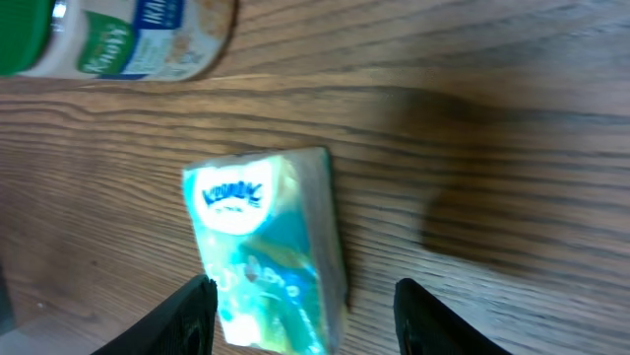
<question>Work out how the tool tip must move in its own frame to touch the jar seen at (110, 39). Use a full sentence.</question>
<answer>The hand-frame displacement from the fingertips to the jar seen at (110, 39) is 2.3 inches left, 2.7 inches up and 1.0 inches forward.</answer>
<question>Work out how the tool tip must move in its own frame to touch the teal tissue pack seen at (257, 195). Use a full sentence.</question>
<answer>The hand-frame displacement from the fingertips to the teal tissue pack seen at (257, 195) is 0.7 inches left, 0.9 inches up and 0.8 inches forward.</answer>
